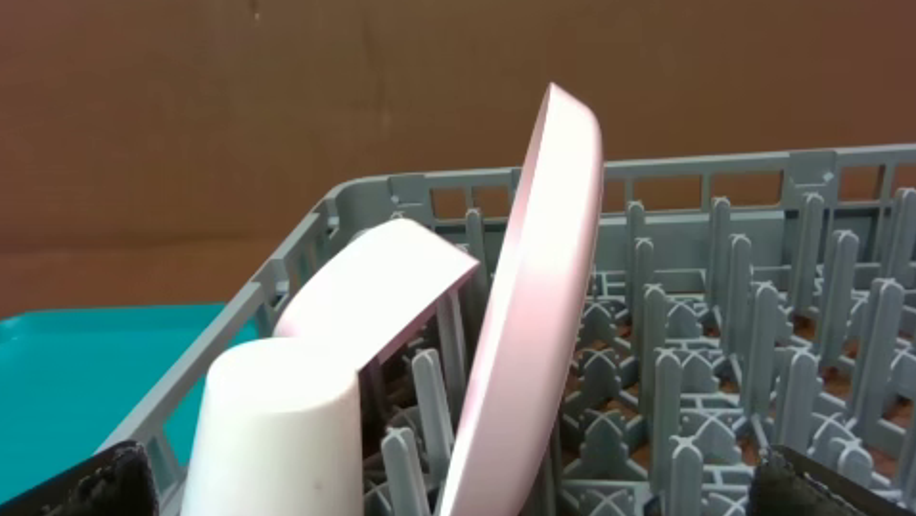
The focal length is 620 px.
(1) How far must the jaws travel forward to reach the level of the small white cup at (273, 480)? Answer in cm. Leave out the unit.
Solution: 9.3
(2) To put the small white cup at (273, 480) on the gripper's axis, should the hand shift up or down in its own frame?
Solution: down
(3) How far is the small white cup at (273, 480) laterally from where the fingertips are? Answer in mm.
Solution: left by 62
